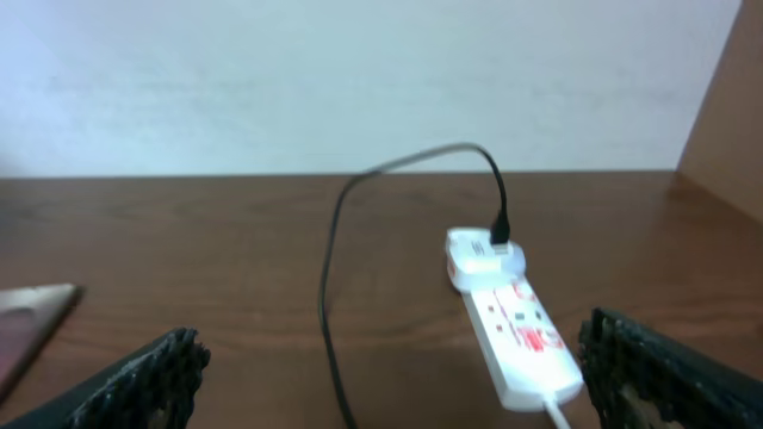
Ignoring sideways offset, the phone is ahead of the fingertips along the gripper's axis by 214 millimetres.
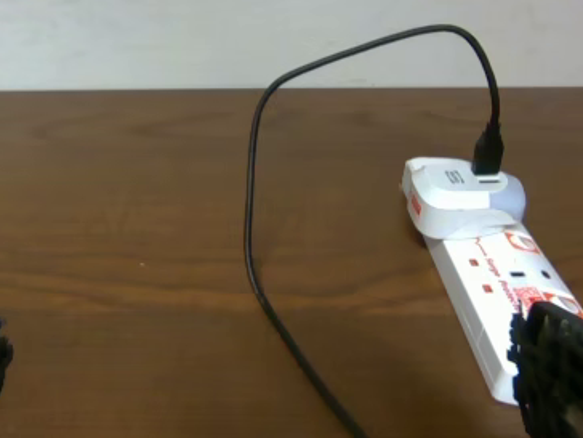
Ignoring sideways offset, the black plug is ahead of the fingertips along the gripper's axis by 241 millimetres.
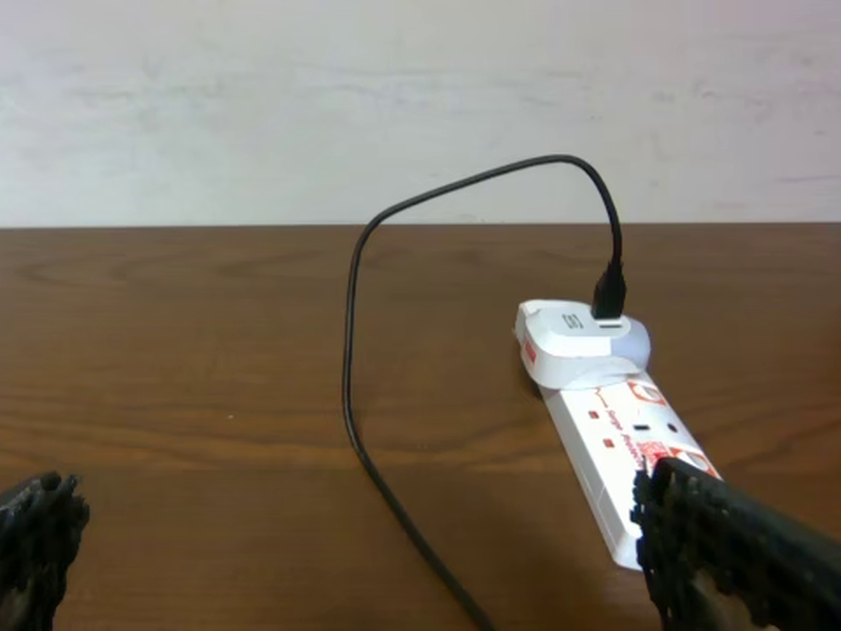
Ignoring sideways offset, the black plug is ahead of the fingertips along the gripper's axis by 239 millimetres.
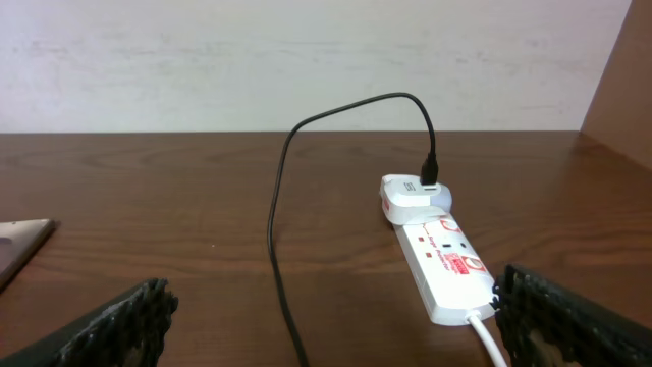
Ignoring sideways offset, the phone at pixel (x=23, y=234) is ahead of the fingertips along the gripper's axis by 217 millimetres.
